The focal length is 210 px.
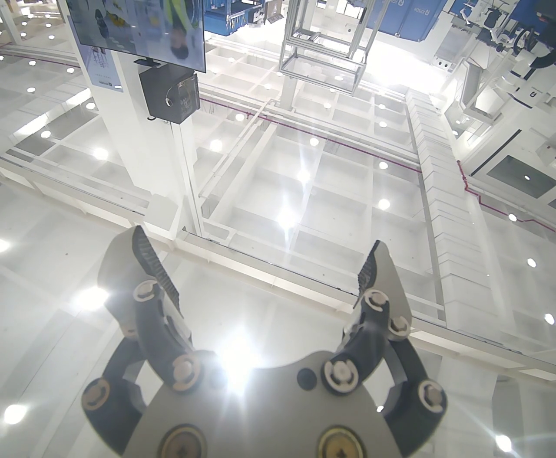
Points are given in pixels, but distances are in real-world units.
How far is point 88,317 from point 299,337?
2.876 meters

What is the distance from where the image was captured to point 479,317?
238.4 centimetres

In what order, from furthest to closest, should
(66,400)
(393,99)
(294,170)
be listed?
(393,99)
(294,170)
(66,400)

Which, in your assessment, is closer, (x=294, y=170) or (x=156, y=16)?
(x=156, y=16)

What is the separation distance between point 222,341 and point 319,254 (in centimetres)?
186.5

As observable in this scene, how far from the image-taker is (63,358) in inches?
92.60

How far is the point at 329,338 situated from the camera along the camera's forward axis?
291.7 cm

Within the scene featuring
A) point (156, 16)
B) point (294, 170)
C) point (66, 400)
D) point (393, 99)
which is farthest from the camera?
point (393, 99)

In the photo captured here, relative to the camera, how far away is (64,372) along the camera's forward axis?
225.4 cm

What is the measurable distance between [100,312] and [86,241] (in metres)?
1.168

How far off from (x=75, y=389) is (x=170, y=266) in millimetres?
1813

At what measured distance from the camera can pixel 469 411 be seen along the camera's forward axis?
218.6 centimetres

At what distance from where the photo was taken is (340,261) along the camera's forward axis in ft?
10.570

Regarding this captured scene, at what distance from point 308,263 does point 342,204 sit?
1.494 meters

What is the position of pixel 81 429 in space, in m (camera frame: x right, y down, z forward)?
(-2.104, 2.239, 2.032)

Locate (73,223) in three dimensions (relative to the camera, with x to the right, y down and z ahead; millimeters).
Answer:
(-3170, -123, 3225)

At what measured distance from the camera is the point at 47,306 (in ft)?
8.362

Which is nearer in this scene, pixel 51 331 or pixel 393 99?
pixel 51 331

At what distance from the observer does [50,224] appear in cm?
315.8

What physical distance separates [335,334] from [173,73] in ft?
11.042

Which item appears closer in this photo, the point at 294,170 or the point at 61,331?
the point at 61,331

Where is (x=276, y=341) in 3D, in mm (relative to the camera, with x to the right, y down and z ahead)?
(114, 1516, 2833)

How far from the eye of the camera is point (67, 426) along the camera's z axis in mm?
1992
